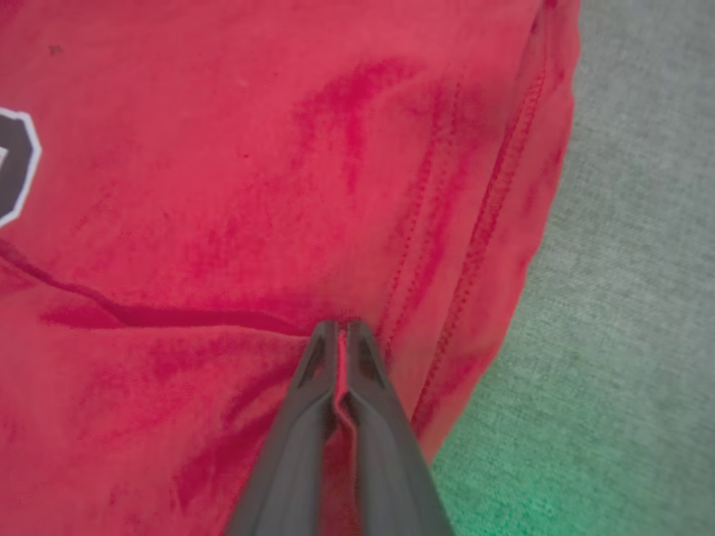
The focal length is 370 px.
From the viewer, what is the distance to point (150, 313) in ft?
0.319

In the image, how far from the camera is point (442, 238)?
0.096 m

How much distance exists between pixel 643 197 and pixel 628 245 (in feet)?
0.049

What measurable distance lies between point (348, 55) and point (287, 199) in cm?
4.7

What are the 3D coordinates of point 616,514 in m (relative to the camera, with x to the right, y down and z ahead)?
(0.060, 0.057, 0.086)

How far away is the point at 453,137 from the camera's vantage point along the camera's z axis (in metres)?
0.101

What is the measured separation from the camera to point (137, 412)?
0.294 feet

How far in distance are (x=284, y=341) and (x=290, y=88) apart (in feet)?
0.240

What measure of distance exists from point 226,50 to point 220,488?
124mm

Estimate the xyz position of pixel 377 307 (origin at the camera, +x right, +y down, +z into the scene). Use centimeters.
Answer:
(0.5, 1.0, 9.4)

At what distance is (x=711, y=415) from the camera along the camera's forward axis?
0.090 meters

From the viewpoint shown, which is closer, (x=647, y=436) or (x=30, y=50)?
(x=647, y=436)

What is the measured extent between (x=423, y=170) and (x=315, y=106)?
3.6 cm

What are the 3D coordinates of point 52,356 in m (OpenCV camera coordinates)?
(-0.081, 0.024, 0.092)

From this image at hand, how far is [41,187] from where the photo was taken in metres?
0.108

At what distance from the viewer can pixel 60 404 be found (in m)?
0.090

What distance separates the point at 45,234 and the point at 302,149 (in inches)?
3.25

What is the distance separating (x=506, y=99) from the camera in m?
0.102

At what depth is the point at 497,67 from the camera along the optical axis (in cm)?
10.3
